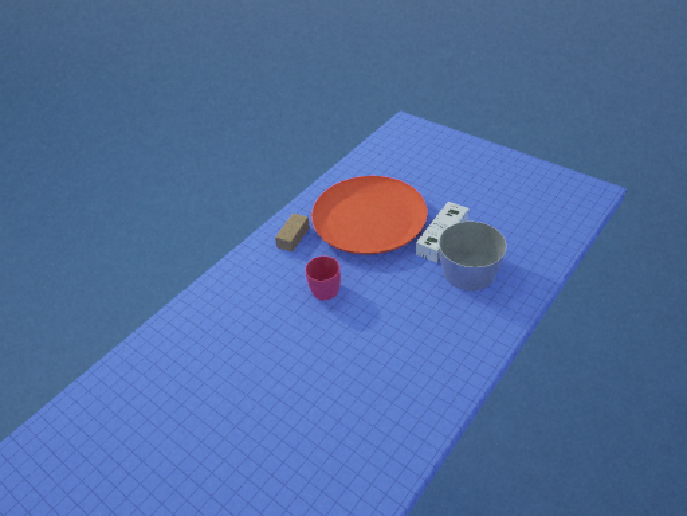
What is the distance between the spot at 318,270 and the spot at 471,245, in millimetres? About 262 mm.
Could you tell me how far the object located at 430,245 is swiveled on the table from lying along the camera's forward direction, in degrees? About 37°.
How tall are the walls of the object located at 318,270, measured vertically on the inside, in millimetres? About 45 mm.
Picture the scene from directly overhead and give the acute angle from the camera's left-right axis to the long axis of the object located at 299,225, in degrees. About 66°.
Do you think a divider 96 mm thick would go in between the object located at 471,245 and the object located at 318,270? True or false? True.
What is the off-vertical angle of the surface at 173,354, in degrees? About 90°.
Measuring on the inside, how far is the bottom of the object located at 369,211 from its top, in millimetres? About 20 mm.
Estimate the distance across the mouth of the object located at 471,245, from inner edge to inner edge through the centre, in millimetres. About 103 mm.
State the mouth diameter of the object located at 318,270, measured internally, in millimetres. About 52 mm.
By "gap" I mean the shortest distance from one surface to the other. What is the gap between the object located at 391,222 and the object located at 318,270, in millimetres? About 47 mm.
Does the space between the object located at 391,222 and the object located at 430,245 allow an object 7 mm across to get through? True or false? True.
